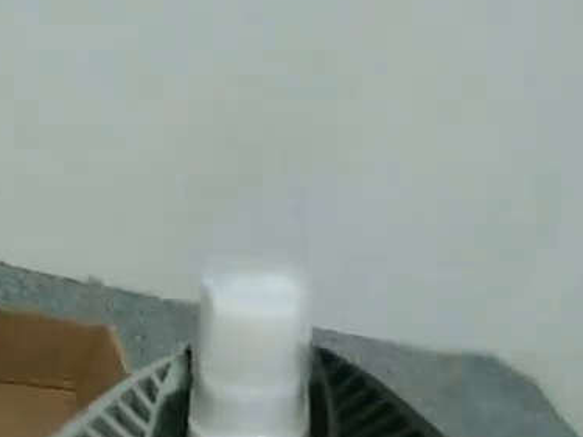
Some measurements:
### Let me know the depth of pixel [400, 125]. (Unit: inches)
Maybe 23.6 inches.

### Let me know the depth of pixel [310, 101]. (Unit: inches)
Maybe 21.7 inches.

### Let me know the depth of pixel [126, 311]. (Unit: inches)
Maybe 21.4 inches.

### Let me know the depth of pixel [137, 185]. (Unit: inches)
Maybe 20.7 inches.

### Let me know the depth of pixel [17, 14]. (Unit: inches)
Maybe 17.1 inches.

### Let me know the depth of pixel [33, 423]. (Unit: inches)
Maybe 15.0 inches.

